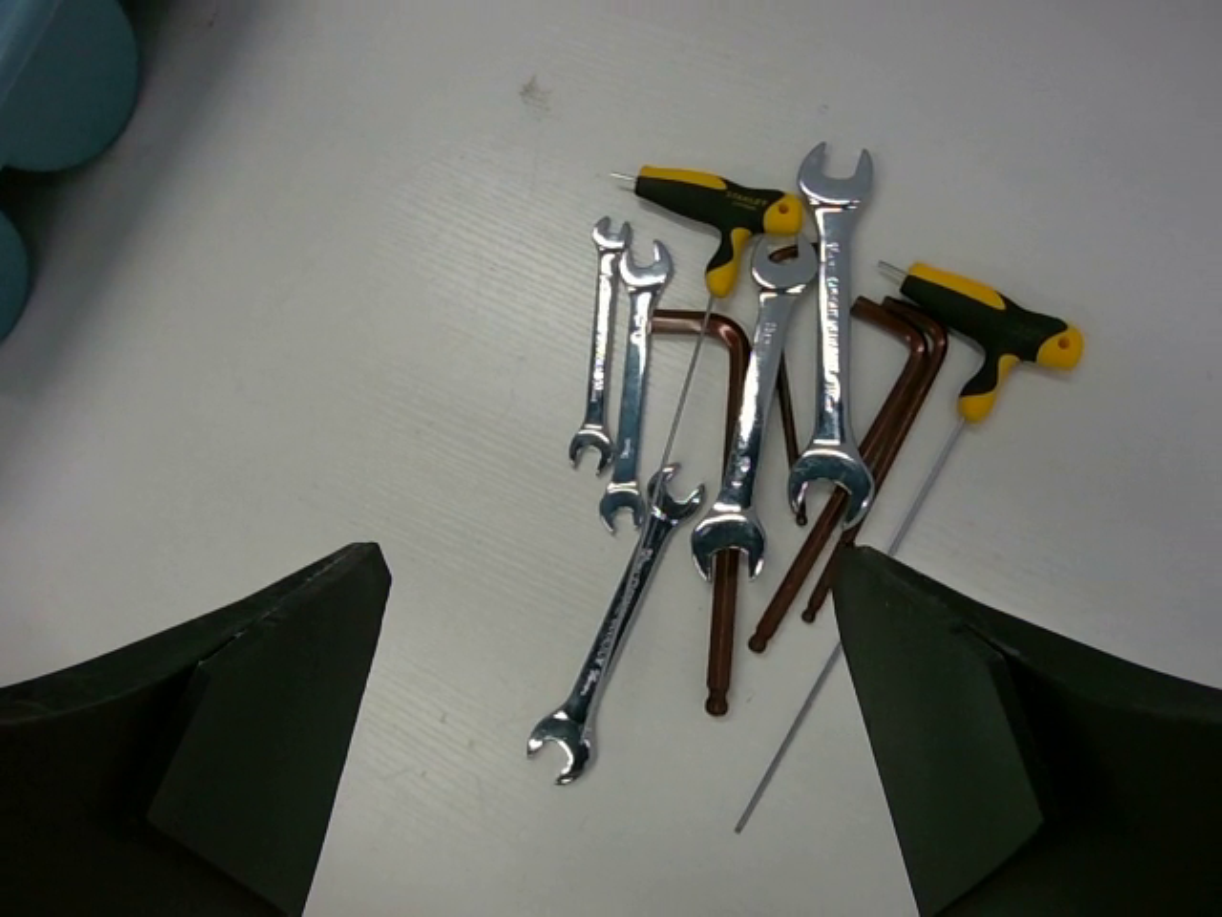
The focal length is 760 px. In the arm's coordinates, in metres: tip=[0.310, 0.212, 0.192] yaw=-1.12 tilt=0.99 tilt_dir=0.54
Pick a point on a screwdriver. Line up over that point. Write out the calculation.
Screwdriver: pixel (1016, 335)
Spot straight below the gripper: (673, 557)
Error right in the image ≈ 0.145 m
Error up in the image ≈ 0.090 m
Image right, in the arm's axes = (cos(yaw), sin(yaw)) = (cos(-1.12), sin(-1.12)) = (0.436, -0.900)
Image up, in the arm's axes = (-sin(yaw), cos(yaw)) = (0.900, 0.436)
Move = error right × image right + error up × image up = 0.145 × (0.436, -0.900) + 0.090 × (0.900, 0.436) = (0.144, -0.091) m
Target = tip + move = (0.310, 0.212) + (0.144, -0.091) = (0.454, 0.121) m
Distance to move = √(0.144² + (-0.091)²) = 0.170 m
Lined up before moving (within 0.02 m)? 0.170 ≥ 0.02, so no
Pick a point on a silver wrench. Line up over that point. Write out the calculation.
Silver wrench: pixel (566, 726)
Spot straight below the gripper: (673, 557)
Error right in the image ≈ -0.049 m
Error up in the image ≈ -0.074 m
Image right, in the arm's axes = (cos(yaw), sin(yaw)) = (cos(-1.12), sin(-1.12)) = (0.436, -0.900)
Image up, in the arm's axes = (-sin(yaw), cos(yaw)) = (0.900, 0.436)
Move = error right × image right + error up × image up = -0.049 × (0.436, -0.900) + (-0.074) × (0.900, 0.436) = (-0.088, 0.012) m
Target = tip + move = (0.310, 0.212) + (-0.088, 0.012) = (0.222, 0.224) m
Distance to move = √((-0.088)² + 0.012²) = 0.089 m
Lined up before moving (within 0.02 m)? 0.089 ≥ 0.02, so no
